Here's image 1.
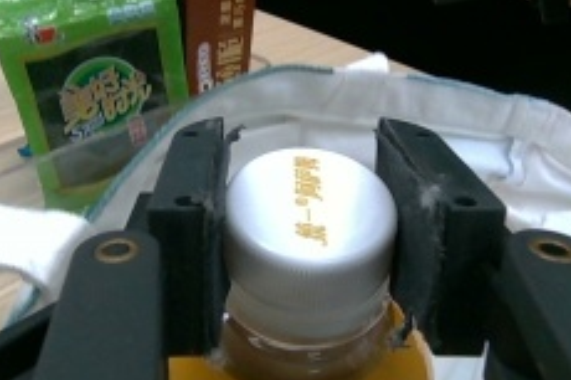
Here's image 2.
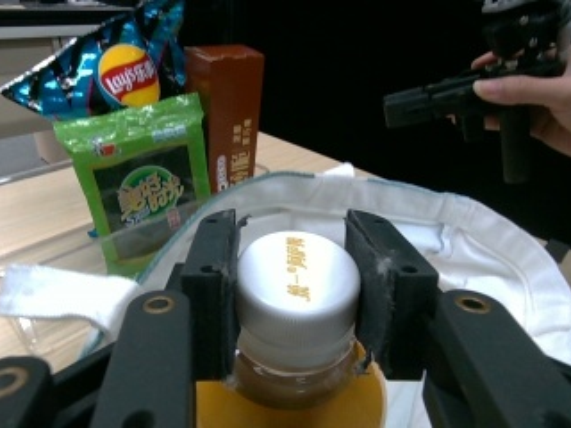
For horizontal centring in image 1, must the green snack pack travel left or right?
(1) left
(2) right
2
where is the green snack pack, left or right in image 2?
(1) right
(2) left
2
